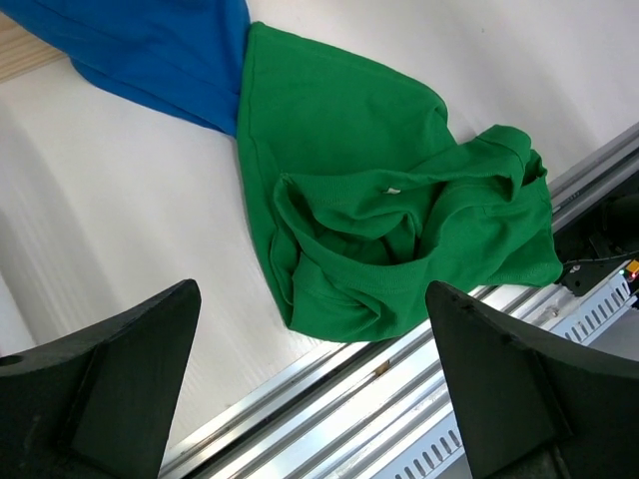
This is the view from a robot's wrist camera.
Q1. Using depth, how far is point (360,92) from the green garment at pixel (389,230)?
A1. 0.157 meters

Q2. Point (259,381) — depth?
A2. 0.344 meters

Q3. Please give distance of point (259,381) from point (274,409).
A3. 0.029 meters

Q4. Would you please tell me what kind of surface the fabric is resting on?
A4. It is mostly on a plain whitish surface, with part of it hanging over metal rails at the edge.

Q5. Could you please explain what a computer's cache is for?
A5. A cache keeps frequently used data close at hand so that it can be accessed more quickly.

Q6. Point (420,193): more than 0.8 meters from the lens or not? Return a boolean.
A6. False

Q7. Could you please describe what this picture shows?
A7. A crumpled green cloth lies next to a blue cloth, seen from above between two dark gripper fingers, with metal rails running along the edge of the surface.

